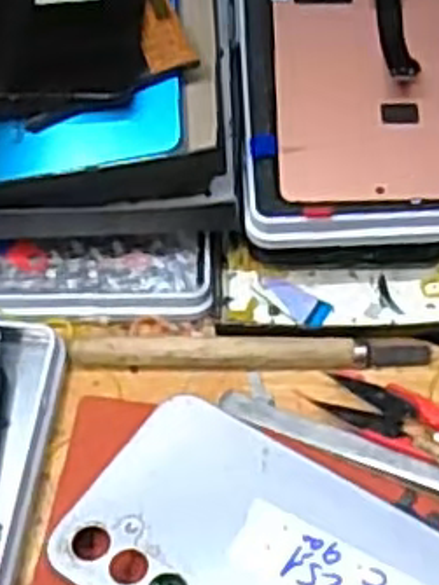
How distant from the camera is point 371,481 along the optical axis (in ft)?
1.13

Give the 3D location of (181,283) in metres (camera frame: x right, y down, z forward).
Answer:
(-0.014, -0.003, 0.385)

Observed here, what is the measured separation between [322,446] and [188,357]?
0.06 meters

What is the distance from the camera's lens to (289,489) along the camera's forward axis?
33.7cm

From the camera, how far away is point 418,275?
0.39 meters

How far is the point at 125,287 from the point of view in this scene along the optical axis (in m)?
0.38

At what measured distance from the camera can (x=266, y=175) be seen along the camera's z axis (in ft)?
1.21

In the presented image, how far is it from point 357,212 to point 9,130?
0.13m

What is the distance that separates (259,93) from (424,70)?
0.06 m

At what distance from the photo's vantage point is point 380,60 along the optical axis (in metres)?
0.40

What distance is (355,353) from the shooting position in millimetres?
371

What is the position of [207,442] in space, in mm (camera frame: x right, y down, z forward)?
(-4, 51, 347)

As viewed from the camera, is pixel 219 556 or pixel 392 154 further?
pixel 392 154

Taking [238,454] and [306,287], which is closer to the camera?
[238,454]

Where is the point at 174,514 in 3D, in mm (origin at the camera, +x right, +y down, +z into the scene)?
(-14, 72, 330)

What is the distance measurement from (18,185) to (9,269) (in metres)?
0.03

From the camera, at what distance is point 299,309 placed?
0.39m

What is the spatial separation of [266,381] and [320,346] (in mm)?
25

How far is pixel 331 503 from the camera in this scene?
335 millimetres

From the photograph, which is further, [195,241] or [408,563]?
[195,241]

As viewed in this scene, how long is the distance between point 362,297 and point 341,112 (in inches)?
2.78
